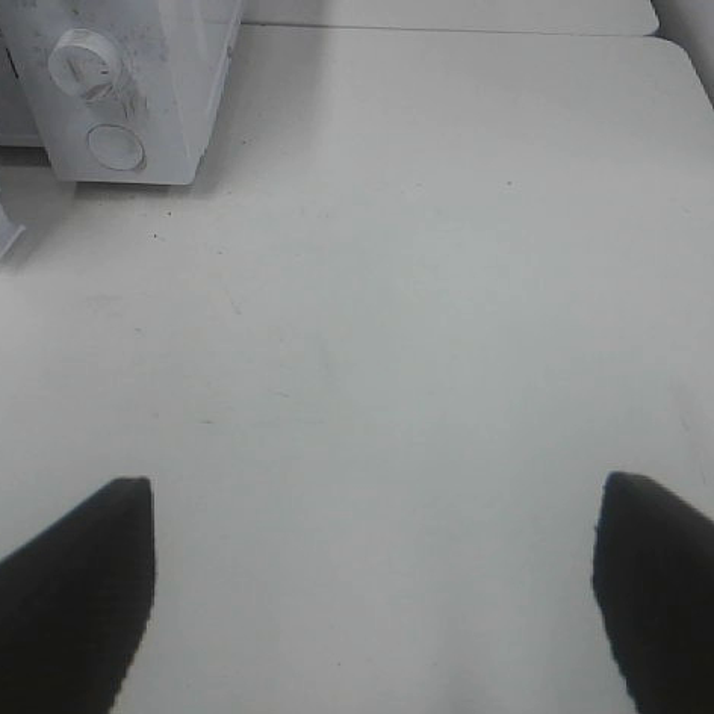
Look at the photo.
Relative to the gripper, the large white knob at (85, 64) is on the left.
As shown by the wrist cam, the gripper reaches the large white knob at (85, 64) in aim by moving up.
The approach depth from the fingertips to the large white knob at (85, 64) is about 0.356 m.
